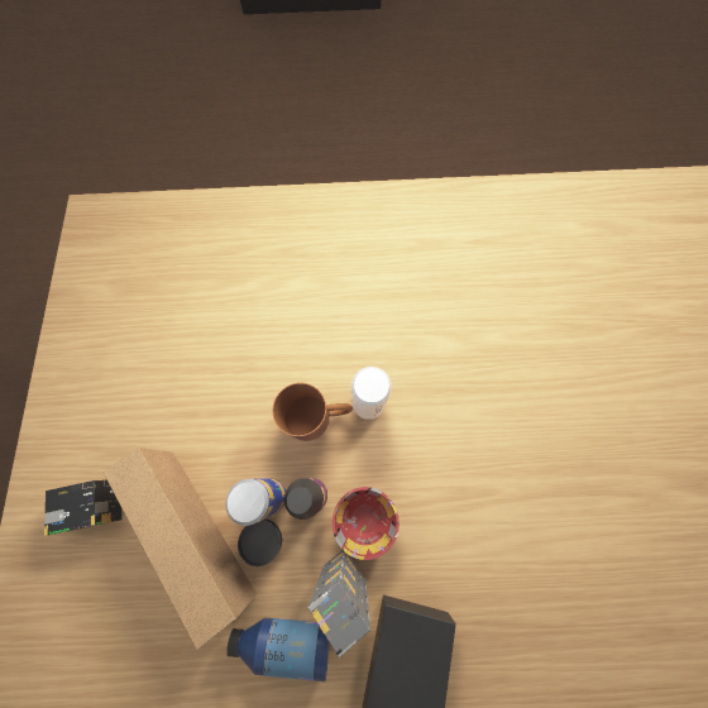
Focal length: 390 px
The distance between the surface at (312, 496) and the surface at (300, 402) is 0.182 metres.
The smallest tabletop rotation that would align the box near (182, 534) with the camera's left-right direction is 53 deg.
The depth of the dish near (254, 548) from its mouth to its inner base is 0.014 metres.
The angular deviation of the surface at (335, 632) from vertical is 90 deg.
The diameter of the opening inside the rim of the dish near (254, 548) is 0.059 metres.
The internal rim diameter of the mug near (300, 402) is 0.073 metres.
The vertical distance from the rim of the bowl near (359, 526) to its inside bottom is 0.048 metres.
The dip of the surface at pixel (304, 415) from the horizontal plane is 0 deg.
